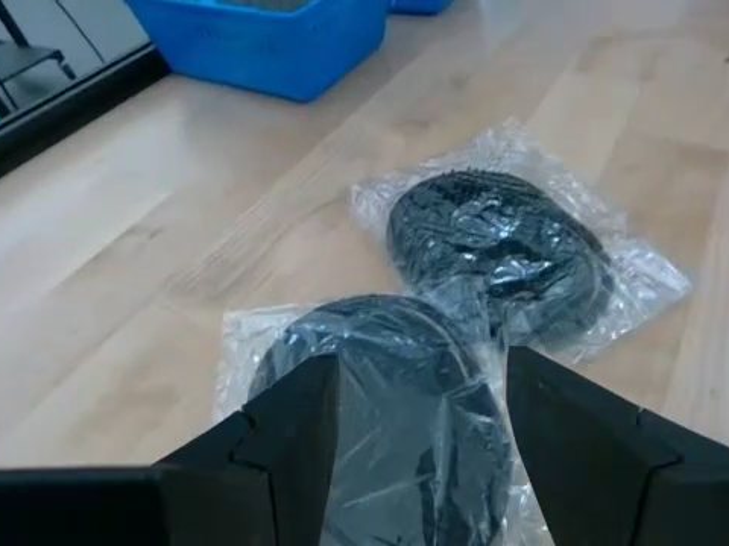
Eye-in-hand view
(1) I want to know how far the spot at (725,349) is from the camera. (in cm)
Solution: 15.8 centimeters
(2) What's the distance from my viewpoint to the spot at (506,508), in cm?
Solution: 13.1 centimeters
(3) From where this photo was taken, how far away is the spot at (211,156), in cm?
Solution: 27.5 centimeters
